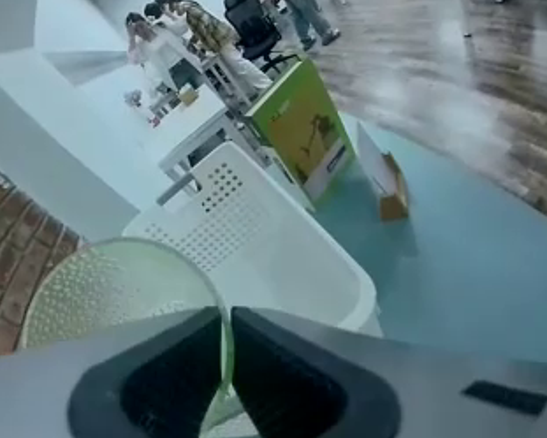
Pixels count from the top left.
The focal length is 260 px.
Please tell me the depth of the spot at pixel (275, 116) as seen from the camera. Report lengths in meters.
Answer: roughly 0.391 meters
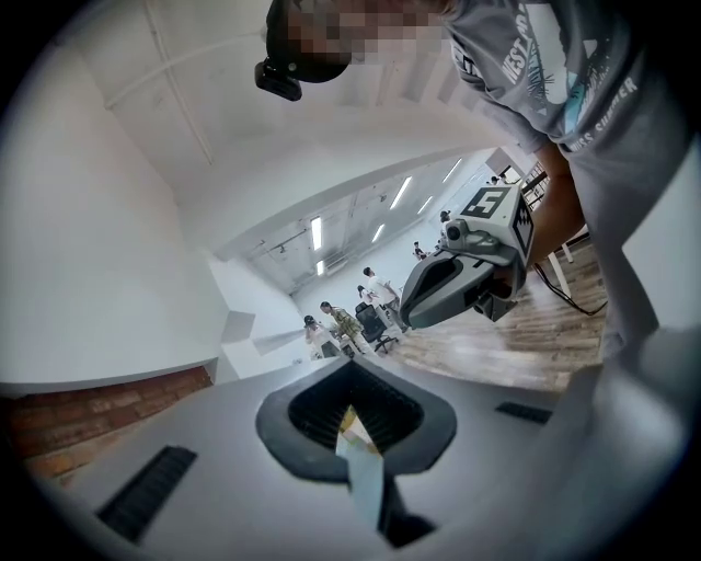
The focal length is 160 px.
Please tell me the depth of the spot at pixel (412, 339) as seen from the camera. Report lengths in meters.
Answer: roughly 3.117 meters
